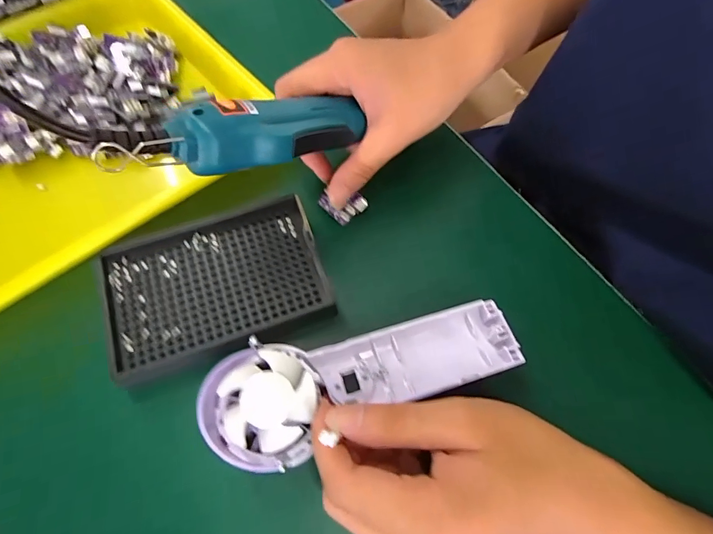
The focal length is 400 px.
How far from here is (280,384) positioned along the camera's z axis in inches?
8.04

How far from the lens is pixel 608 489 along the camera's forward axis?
180 mm

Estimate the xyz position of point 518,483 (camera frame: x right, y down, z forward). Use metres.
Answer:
(0.069, 0.092, 0.169)

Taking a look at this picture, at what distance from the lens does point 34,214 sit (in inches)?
12.07

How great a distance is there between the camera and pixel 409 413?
191 mm

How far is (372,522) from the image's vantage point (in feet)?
0.535

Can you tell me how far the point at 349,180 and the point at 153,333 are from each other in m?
0.158

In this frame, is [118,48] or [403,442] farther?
[118,48]

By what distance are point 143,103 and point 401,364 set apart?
0.279 meters

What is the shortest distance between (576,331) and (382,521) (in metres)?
0.224

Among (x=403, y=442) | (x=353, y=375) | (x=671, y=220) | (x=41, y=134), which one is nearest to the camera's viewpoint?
(x=403, y=442)

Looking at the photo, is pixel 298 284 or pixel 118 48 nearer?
pixel 298 284

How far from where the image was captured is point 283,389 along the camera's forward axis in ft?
0.668

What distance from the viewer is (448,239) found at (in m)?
0.352

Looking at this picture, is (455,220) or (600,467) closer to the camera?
(600,467)

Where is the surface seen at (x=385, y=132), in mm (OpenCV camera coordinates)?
(19, -89, 266)

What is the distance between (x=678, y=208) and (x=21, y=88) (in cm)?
47.8

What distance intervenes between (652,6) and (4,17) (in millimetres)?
483

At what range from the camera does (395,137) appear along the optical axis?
0.269 meters

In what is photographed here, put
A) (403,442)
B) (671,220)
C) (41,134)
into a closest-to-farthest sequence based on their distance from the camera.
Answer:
(403,442)
(671,220)
(41,134)

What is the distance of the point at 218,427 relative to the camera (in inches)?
8.31

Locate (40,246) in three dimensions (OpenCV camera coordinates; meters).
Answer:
(-0.243, -0.016, 0.307)

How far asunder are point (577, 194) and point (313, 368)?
24.9 cm
